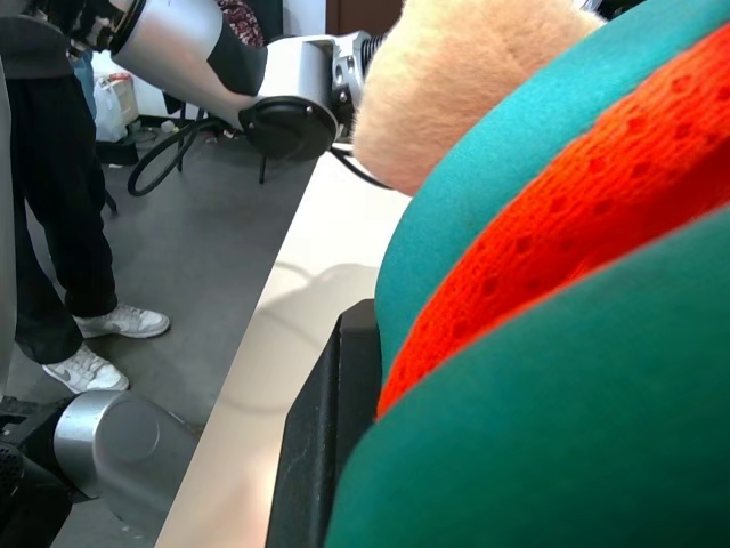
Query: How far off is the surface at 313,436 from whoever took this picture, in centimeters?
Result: 6.4
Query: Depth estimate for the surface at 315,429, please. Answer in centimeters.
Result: 6.4
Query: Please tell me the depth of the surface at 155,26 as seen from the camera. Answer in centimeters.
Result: 26.0
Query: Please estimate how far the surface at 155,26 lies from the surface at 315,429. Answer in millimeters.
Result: 281
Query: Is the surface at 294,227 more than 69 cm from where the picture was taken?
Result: no
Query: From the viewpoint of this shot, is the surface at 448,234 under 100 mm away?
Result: yes
